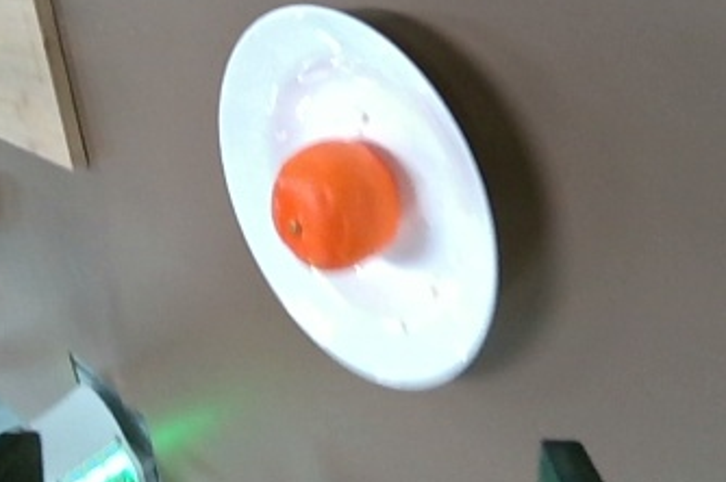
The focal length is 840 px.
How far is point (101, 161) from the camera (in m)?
0.789
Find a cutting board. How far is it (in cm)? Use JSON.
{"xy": [11, 94], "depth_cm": 86.9}
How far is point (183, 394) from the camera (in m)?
0.813
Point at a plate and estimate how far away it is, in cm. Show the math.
Location: (403, 320)
Edges: (274, 11), (442, 380)
Size in pixels = √((442 - 274)² + (380 - 11)²) = 405 px
Physical size ≈ 22.1 cm
Depth = focal length × physical size / size in pixels = 840 × 22.1 / 405 = 45.8 cm
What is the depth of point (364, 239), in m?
0.459
